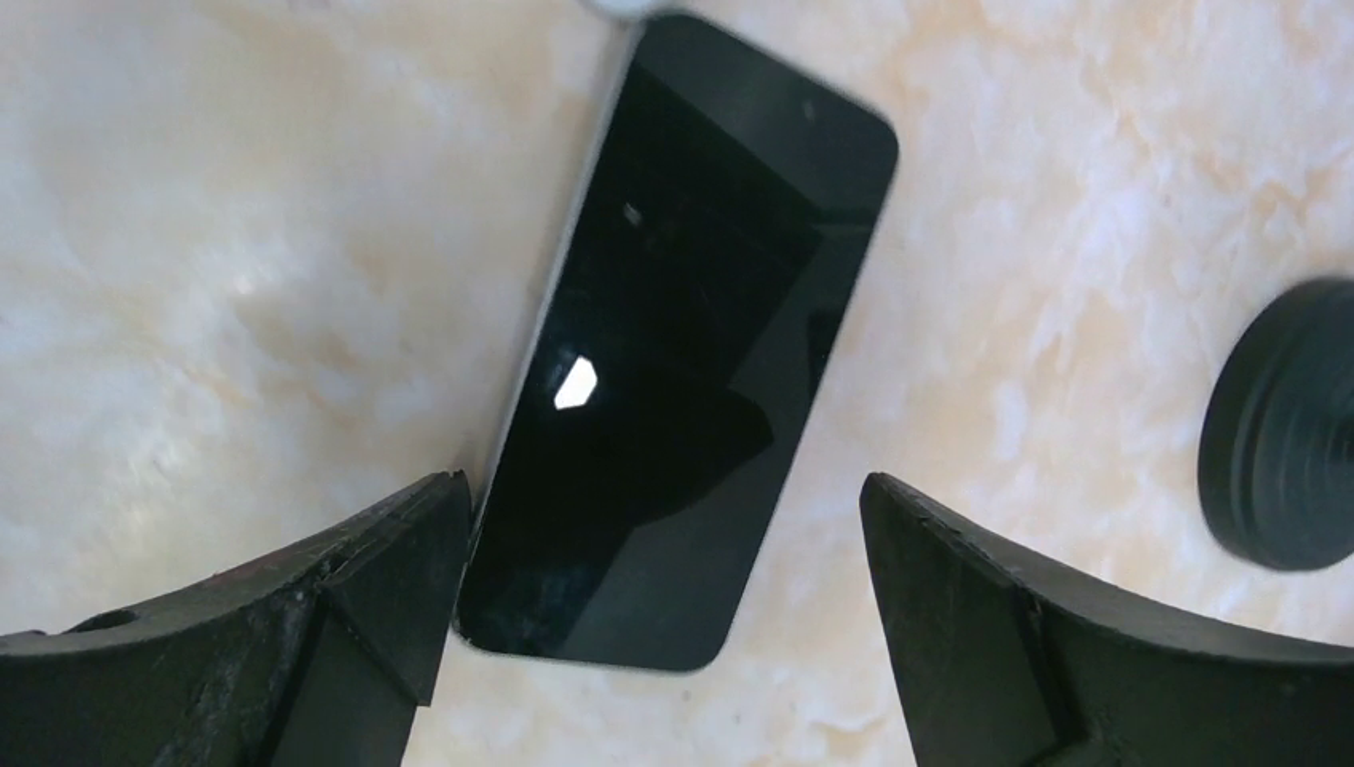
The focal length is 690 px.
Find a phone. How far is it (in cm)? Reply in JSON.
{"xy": [717, 240], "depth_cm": 15.6}
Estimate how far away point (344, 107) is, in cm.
13.1
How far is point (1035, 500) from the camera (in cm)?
22.1
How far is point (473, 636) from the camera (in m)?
0.16
